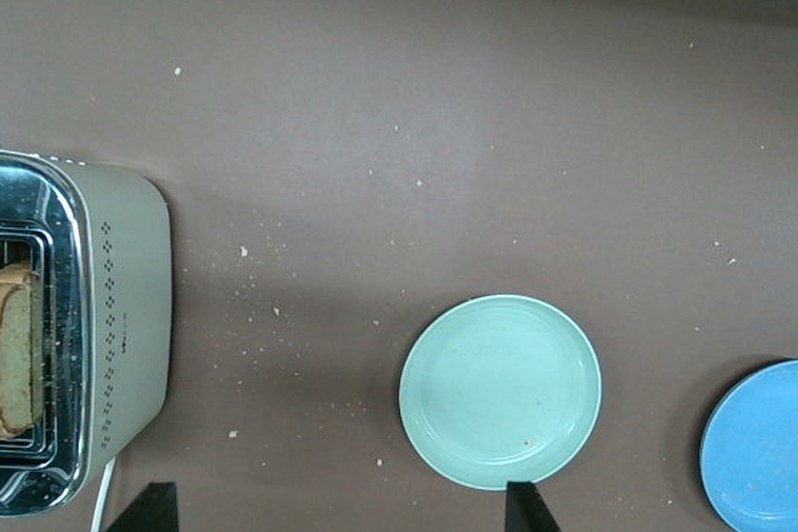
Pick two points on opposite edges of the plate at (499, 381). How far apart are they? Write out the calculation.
Actual size ~ 20.0 cm
Opposite edges: (400, 412), (599, 369)
Apparent size = sqrt((599 - 400)**2 + (412 - 369)**2) = 204 px
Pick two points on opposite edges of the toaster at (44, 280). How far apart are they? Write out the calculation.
Actual size ~ 24.1 cm
Opposite edges: (44, 155), (44, 511)
Apparent size = 511 - 155 = 356 px
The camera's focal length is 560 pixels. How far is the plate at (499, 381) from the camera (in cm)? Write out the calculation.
Distance = focal length * actual size / apparent size = 560 * 20.0 / 204 = 54.9 cm
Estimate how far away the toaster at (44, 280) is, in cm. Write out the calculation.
Distance = focal length * actual size / apparent size = 560 * 24.1 / 356 = 37.9 cm
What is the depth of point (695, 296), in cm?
55.5
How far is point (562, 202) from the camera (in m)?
0.540
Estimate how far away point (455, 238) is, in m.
0.542
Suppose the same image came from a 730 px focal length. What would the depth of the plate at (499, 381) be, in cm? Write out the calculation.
Distance = focal length * actual size / apparent size = 730 * 20.0 / 204 = 71.6 cm
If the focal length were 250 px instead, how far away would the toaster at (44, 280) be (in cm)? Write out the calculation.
Distance = focal length * actual size / apparent size = 250 * 24.1 / 356 = 16.9 cm
